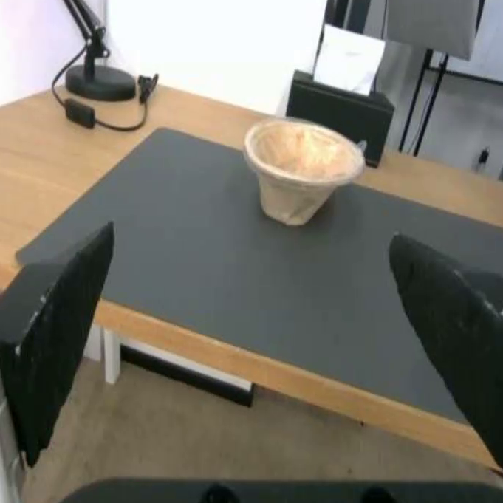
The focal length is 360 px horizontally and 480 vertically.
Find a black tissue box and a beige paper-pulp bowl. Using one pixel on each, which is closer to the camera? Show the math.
Black tissue box: pixel (357, 117), depth ≈ 68.8 cm
Beige paper-pulp bowl: pixel (303, 161), depth ≈ 54.8 cm
Compare the depths: 54.8 < 68.8
Answer: beige paper-pulp bowl
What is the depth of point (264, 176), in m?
0.41
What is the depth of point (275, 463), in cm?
116.2
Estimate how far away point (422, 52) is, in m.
2.62
